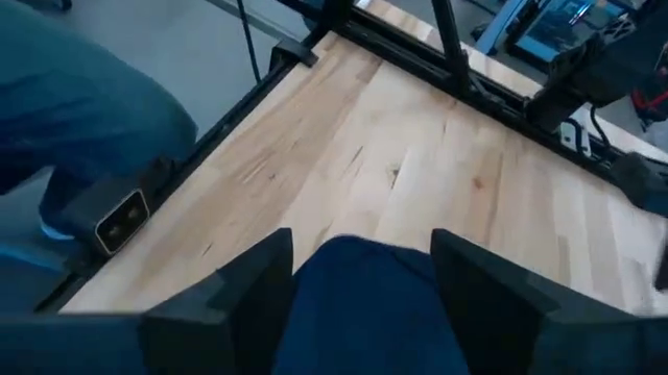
Query: Tell me how far the end effector's fingertips are from the small black box seen at column 118, row 217. Report lengths in mm. Reply in plain English.
Result: roughly 211 mm
